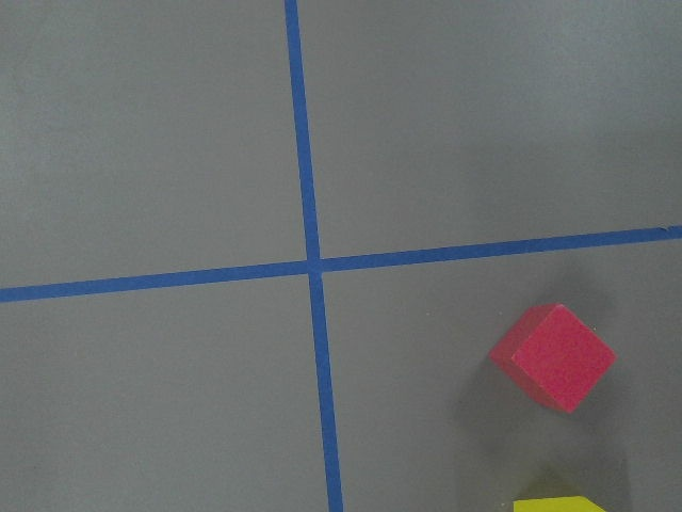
**Question:** I need the actual distance from pixel (237, 458) to pixel (52, 196), not the on-screen one. Answer in cm.
**Answer:** ~23.8cm

**Question:** camera to pixel (557, 425) distance pls
Answer in cm.
**Answer:** ~35.7cm

**Question:** From this vantage point, how far off is pixel (458, 274)? Answer in cm.
**Answer:** ~37.0cm

**Question:** Find the depth of pixel (243, 382). Answer in cm.
**Answer:** ~35.8cm

**Question:** Along the viewing direction, how far away is pixel (149, 370)? Answer in cm.
**Answer:** ~35.8cm

